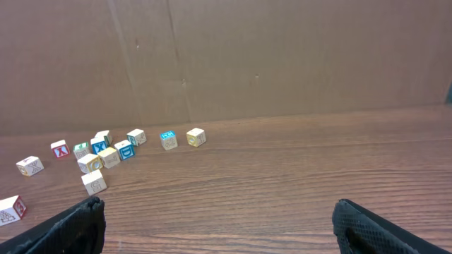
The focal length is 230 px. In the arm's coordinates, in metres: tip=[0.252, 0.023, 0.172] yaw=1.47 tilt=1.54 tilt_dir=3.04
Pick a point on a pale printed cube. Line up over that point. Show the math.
Pale printed cube: pixel (109, 155)
Going straight down, the gripper lands: below the picture
Error right in the picture: about -0.260 m
Error up in the picture: about 0.327 m
Picture right, in the arm's axes = (cos(yaw), sin(yaw)) = (cos(1.47), sin(1.47)) = (0.101, 0.995)
Picture up, in the arm's axes = (-sin(yaw), cos(yaw)) = (-0.995, 0.101)
Move = error right * picture right + error up * picture up = -0.260 * (0.101, 0.995) + 0.327 * (-0.995, 0.101) = (-0.352, -0.226) m
New position = tip + move = (0.252, 0.023) + (-0.352, -0.226) = (-0.100, -0.203) m
Length of the move = sqrt((-0.352)^2 + (-0.226)^2) = 0.418 m
Already lined up (within 0.02 m)? 0.418 >= 0.02, so no
